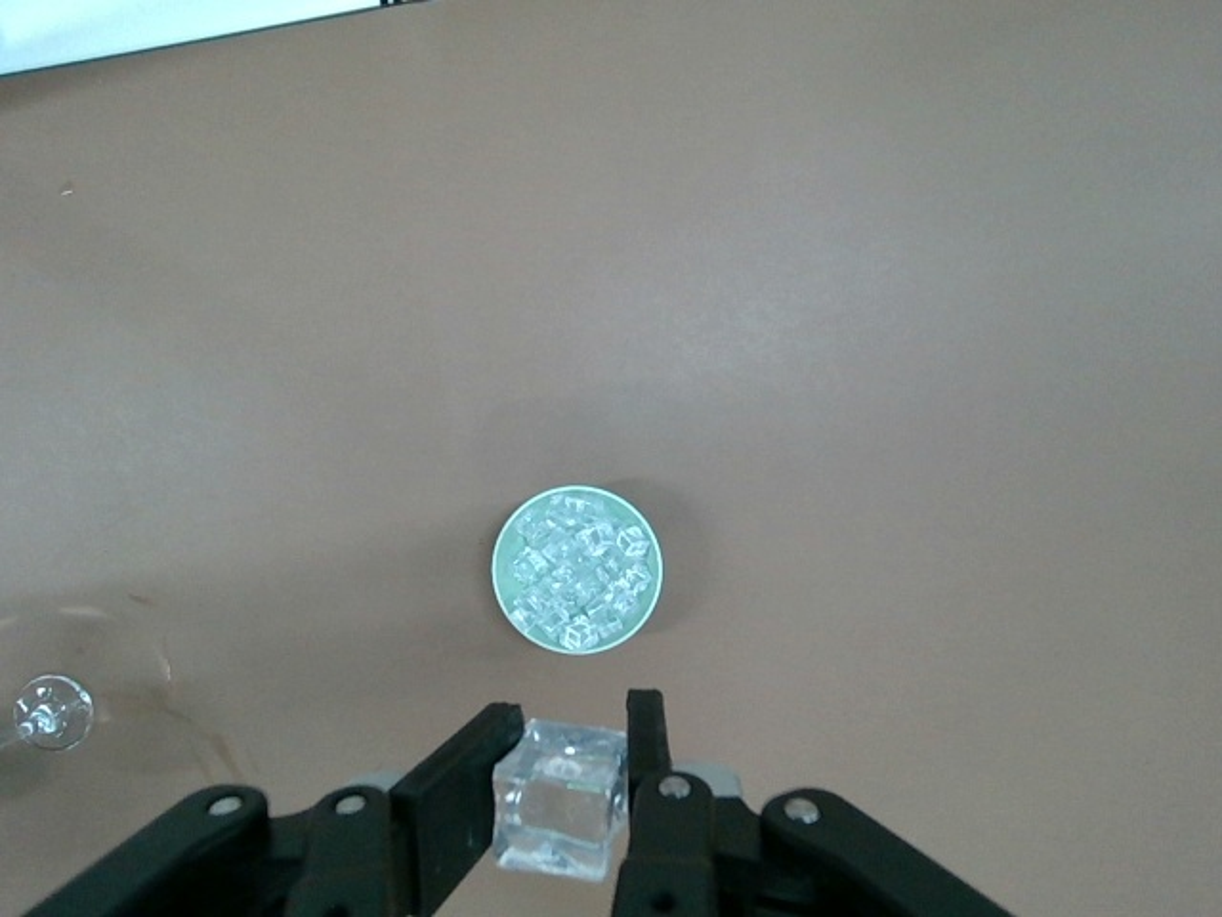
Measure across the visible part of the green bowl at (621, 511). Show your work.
True span ≈ 13.5 cm
Opposite edges: (493, 570), (661, 570)
Apparent span = 661 - 493 = 168 px
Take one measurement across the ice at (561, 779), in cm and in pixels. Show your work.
True span ≈ 2.8 cm
Opposite edges: (549, 872), (569, 725)
Apparent span = √((569 - 549)² + (872 - 725)²) = 148 px
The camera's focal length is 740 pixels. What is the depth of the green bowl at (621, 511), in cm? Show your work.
Depth = focal length · true span / apparent span = 740 · 13.5 / 168 = 59.5 cm
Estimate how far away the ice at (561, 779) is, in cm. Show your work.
Depth = focal length · true span / apparent span = 740 · 2.8 / 148 = 14.0 cm
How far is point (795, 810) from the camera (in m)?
0.11
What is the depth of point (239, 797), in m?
0.11
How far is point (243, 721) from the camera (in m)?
0.65
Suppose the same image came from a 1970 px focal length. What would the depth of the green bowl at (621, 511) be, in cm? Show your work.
Depth = focal length · true span / apparent span = 1970 · 13.5 / 168 = 158.3 cm
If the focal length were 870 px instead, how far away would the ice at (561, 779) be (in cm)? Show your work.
Depth = focal length · true span / apparent span = 870 · 2.8 / 148 = 16.5 cm
